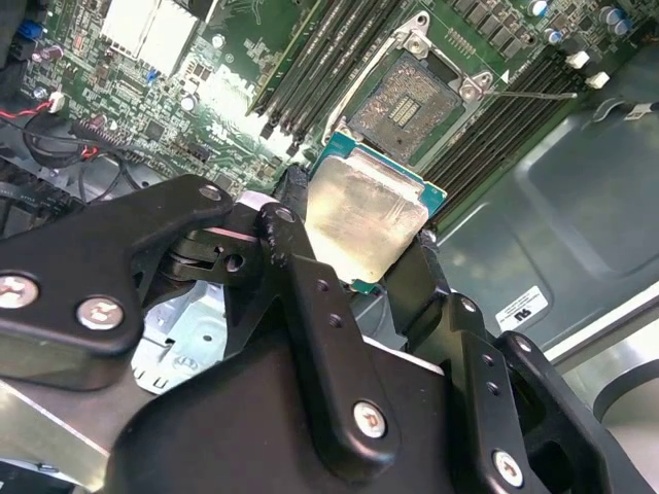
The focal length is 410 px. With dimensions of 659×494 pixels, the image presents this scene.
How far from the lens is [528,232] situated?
0.254 meters

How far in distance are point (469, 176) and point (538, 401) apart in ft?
0.731

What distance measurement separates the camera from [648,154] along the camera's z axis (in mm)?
214

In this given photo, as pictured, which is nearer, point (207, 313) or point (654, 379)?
point (207, 313)

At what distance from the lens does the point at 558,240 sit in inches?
9.11

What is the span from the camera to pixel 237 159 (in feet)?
0.971

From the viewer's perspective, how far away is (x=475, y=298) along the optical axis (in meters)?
0.262

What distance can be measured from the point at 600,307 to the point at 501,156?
5.39 inches

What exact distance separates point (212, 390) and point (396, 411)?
3.4 cm

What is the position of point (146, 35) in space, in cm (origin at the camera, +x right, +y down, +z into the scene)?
(-10.8, -12.6, 24.2)

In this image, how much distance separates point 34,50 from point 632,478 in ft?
1.131

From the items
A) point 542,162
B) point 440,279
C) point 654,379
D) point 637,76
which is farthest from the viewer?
point 654,379

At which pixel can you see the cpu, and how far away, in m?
(373, 206), 0.139 m

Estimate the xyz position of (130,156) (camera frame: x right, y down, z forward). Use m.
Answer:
(-0.144, -0.064, 0.296)

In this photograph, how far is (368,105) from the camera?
269mm

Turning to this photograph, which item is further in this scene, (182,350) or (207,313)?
(182,350)

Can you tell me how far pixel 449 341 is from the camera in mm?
102

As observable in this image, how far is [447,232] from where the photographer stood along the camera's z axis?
323mm
